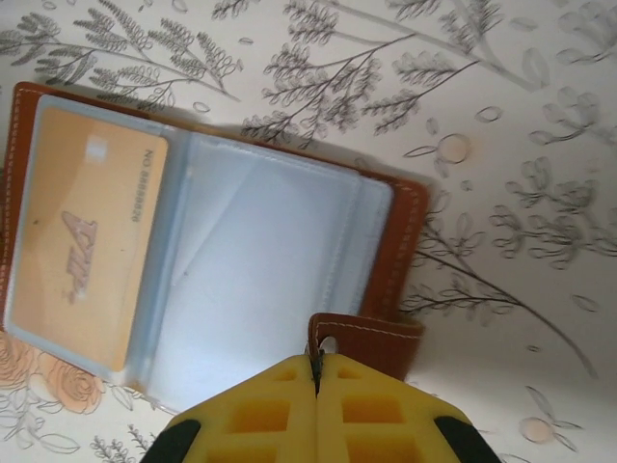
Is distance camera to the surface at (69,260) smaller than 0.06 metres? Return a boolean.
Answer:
false
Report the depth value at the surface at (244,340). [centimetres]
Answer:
Around 12.8 centimetres.
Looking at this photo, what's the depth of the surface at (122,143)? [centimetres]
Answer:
Roughly 12.8 centimetres from the viewpoint.
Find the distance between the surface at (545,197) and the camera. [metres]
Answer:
It's roughly 0.109 metres from the lens.
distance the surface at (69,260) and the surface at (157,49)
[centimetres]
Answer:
Approximately 8.4 centimetres.
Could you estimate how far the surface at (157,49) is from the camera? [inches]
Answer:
Approximately 5.3 inches.
